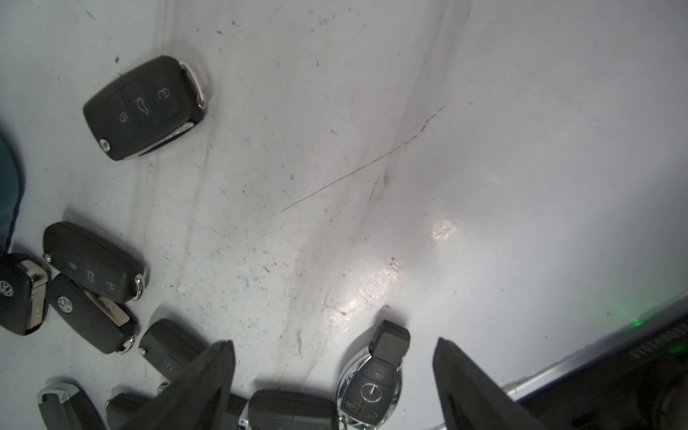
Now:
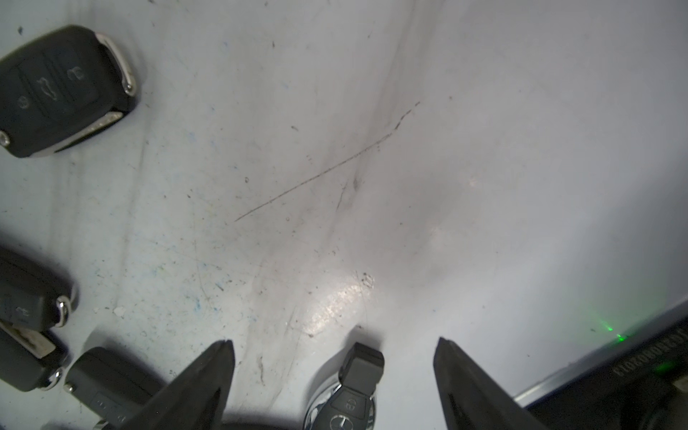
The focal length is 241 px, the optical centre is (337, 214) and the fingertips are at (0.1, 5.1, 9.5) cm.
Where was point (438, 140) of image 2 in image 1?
[459, 140]
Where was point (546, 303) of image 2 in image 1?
[562, 288]
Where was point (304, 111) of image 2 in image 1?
[342, 118]
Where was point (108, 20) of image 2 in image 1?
[185, 49]
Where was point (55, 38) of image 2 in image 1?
[150, 66]
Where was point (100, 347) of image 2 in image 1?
[165, 318]
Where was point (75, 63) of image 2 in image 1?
[164, 85]
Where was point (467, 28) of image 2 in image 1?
[487, 42]
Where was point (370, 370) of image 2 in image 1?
[397, 343]
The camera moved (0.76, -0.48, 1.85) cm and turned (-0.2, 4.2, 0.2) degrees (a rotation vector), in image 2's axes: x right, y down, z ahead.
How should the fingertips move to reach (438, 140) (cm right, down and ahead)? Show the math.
Match in image 1: (459, 140)
Lens distortion: small
Without the rotation = (459, 140) rotated by (0.2, -4.2, -0.2) degrees = (437, 141)
Parallax in x = 437 - 438 = -1 px, too small to triangulate
Depth by eye ≈ 10.2 cm
Right of the camera ≈ 4.3 cm
Down from the camera ≈ -2.9 cm
Offset = (right, down, depth) - fingertips = (4.3, -2.9, 10.2) - (0.1, 5.1, 9.5) = (4.2, -8.0, 0.7) cm
Between the fingers? no
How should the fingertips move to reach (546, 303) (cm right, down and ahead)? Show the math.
Match in image 1: (562, 288)
Lens distortion: small
Without the rotation = (562, 288) rotated by (0.2, -4.2, -0.2) degrees = (531, 282)
Parallax in y = 282 - 303 = -21 px
Pixels from centre = 282 - 214 = 68 px
Depth = (focal length × move down - pixels from centre × move ahead) / parallax = (241 × (-0.48) - 68 × 1.85) / (-21) = (-115.68 - 125.8) / (-21) = -241.48 / (-21) = 11.5 cm
Right of the camera ≈ 10.0 cm
Down from the camera ≈ 4.0 cm
Offset = (right, down, depth) - fingertips = (10.0, 4.0, 11.5) - (0.1, 5.1, 9.5) = (9.9, -1.1, 2.0) cm
Between the fingers? no
